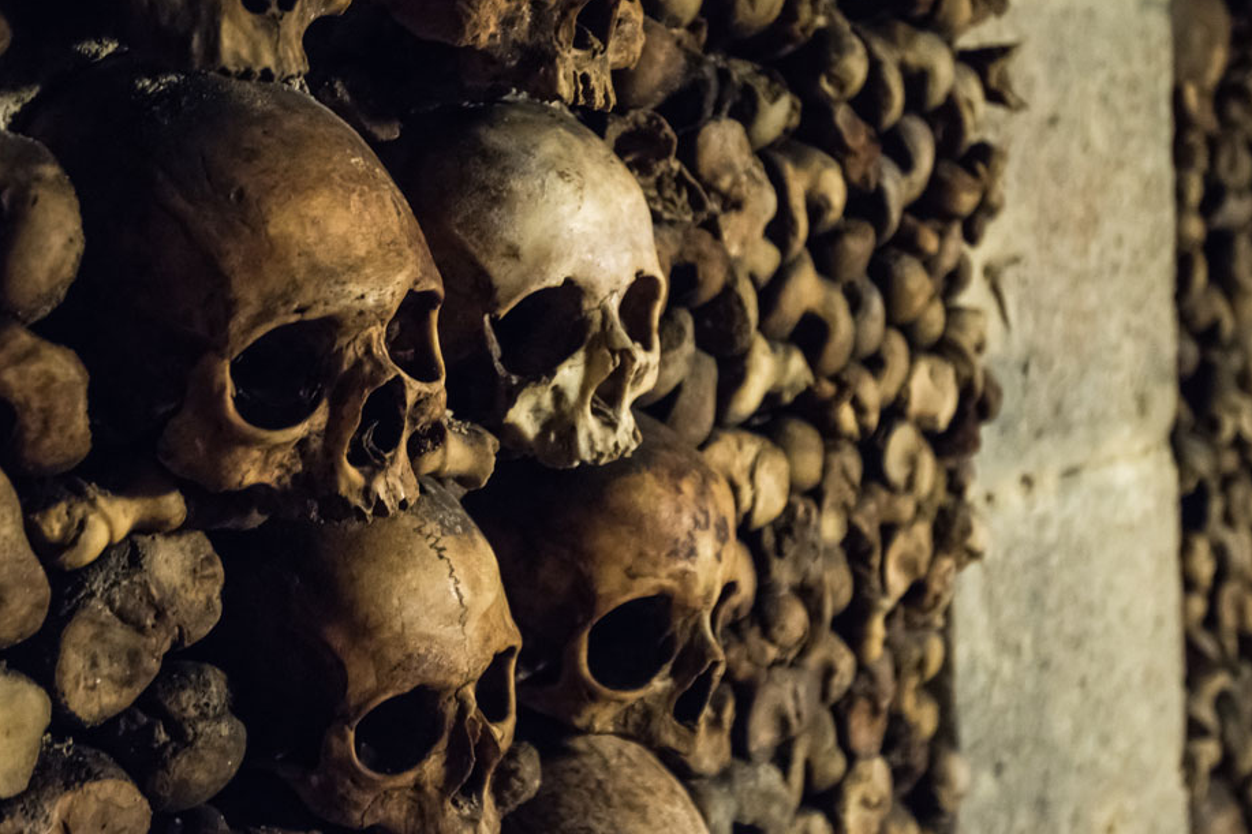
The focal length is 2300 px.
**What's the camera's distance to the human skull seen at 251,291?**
69.7 cm.

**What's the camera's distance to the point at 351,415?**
73.2 cm.

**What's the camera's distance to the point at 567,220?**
81.8 cm.

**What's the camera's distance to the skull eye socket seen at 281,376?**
74.7 cm.

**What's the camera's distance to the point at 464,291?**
80.9 cm.

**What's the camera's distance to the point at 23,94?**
71.4 cm.

